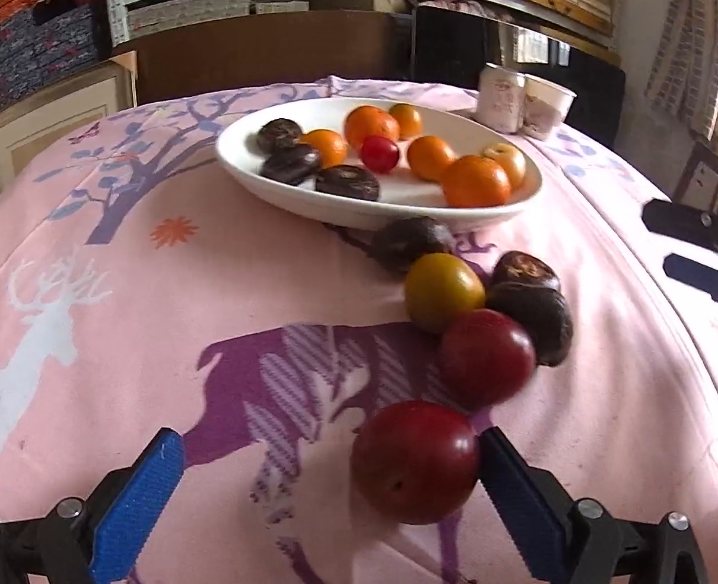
The scene depth at the red plum at (415, 461) is 9.3 centimetres.
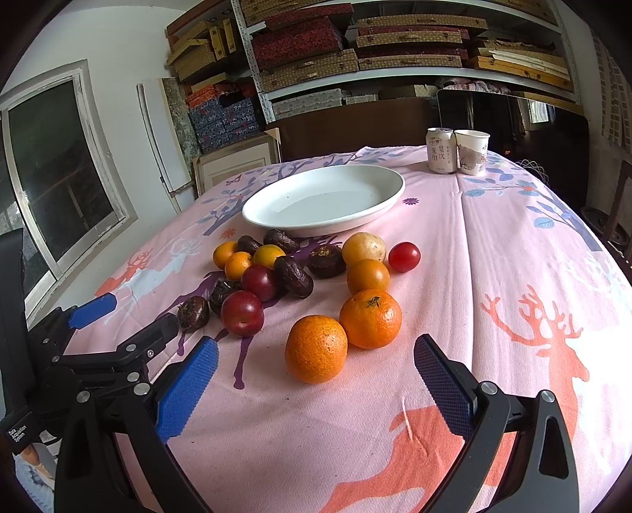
The scene depth at point (216, 326) is 22.8 centimetres.
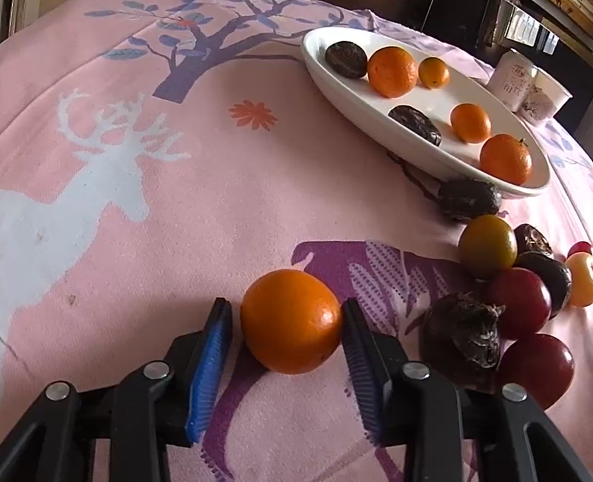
The scene depth at point (355, 347) is 9.7 centimetres.
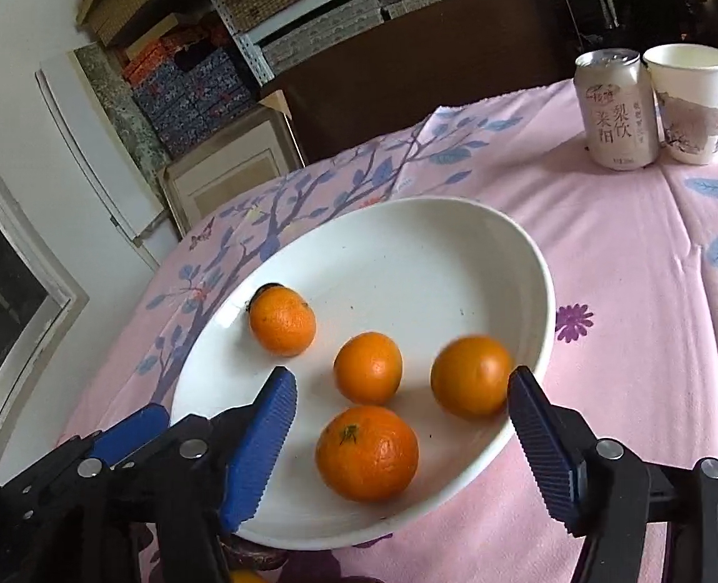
The scene depth at the drink can at (616, 117) is 21.2 centimetres.
